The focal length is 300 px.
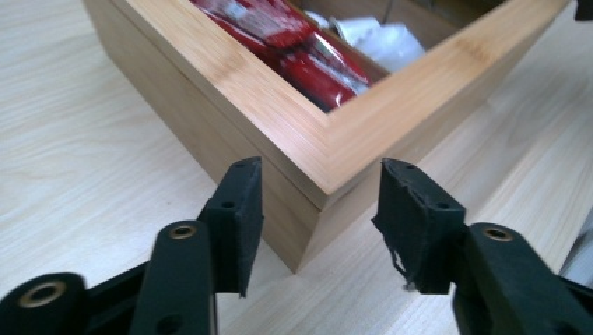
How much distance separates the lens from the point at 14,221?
0.528 feet

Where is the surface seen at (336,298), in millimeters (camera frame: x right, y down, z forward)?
(21, 68, 157)

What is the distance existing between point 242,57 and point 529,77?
0.301 meters

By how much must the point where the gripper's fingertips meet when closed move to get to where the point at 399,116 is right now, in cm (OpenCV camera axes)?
(3.0, -2.7, 0.3)

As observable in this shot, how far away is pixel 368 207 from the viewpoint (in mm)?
184

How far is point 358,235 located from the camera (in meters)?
0.179

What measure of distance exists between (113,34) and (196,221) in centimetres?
17.9

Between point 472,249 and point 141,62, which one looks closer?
point 472,249

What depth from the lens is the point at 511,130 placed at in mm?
245

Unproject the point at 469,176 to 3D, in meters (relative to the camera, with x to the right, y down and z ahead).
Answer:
(0.122, 0.006, 0.213)

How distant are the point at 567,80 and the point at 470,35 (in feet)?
0.757

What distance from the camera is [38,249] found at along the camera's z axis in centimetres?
15.4

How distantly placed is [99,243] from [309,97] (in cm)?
13.3

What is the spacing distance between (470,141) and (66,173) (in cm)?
27.7

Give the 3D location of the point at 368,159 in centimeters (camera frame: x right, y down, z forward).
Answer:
(2.2, -0.2, 9.3)

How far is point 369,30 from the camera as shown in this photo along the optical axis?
0.637 ft

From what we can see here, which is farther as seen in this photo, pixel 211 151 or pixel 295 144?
pixel 211 151

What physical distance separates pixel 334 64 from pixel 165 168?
0.394 feet

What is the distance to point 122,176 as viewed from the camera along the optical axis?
0.183 meters

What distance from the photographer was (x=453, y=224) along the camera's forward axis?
0.070 metres

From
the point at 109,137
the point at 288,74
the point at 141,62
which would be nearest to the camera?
the point at 288,74

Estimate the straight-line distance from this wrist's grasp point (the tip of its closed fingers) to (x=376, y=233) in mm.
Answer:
83

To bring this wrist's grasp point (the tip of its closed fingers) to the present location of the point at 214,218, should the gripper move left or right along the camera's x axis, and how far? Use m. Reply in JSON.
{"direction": "left", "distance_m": 0.029}

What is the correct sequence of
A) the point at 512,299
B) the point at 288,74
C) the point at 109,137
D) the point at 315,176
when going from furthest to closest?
the point at 109,137
the point at 288,74
the point at 315,176
the point at 512,299

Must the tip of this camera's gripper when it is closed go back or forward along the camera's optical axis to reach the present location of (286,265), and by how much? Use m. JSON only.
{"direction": "forward", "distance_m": 0.050}

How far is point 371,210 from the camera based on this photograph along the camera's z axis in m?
0.189

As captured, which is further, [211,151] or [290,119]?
[211,151]
